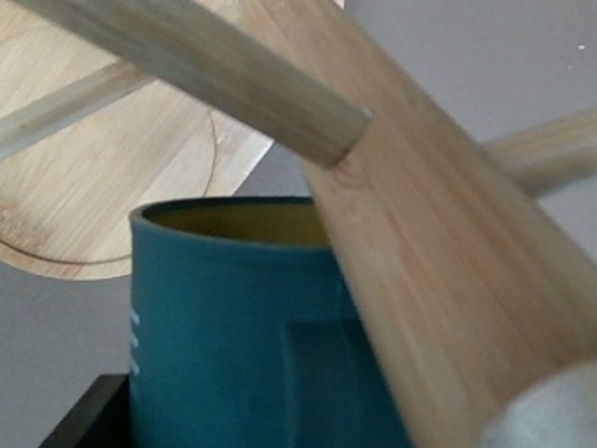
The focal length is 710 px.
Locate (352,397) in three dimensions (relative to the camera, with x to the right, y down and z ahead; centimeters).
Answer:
(0.8, 2.5, 10.4)

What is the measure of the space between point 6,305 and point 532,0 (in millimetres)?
308

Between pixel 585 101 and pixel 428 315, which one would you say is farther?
pixel 585 101

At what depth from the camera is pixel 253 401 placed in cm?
10.9

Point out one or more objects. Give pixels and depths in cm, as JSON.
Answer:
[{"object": "cup", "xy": [233, 407], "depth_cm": 11.1}]

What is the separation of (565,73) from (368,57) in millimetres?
288

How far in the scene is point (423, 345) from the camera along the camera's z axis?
0.061m

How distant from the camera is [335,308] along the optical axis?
0.106 metres

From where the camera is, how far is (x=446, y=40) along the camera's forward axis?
0.344m

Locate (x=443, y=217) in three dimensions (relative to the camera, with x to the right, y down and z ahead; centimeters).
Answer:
(1.5, -0.1, 7.0)

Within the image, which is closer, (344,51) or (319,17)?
(344,51)

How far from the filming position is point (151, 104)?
0.324 meters

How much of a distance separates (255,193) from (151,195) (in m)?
0.054

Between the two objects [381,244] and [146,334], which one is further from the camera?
[146,334]

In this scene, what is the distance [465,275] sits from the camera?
0.205 ft

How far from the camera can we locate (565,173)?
0.082 meters

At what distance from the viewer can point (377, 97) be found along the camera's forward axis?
0.098 metres
